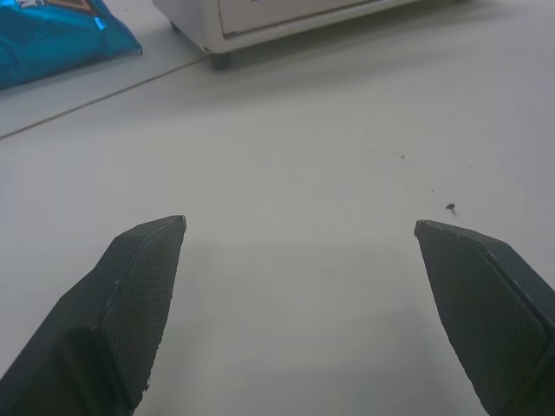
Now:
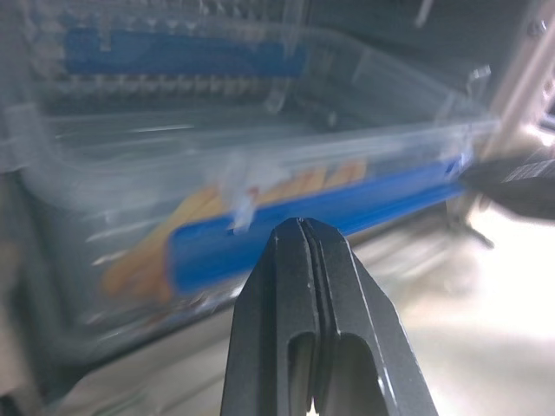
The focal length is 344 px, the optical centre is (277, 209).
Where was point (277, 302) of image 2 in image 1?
on the gripper
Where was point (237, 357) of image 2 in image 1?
on the gripper
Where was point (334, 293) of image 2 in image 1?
moved
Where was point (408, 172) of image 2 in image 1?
out of view
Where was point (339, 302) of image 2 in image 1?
moved
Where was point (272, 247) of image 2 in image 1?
on the gripper
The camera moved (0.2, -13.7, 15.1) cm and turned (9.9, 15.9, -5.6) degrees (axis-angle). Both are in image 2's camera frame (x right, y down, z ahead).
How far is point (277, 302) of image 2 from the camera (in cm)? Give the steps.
Match in image 1: it moves with the camera, so can't triangulate
Depth ≈ 6.3 cm
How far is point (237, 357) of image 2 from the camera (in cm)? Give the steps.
Match in image 1: it moves with the camera, so can't triangulate
Depth ≈ 5.8 cm
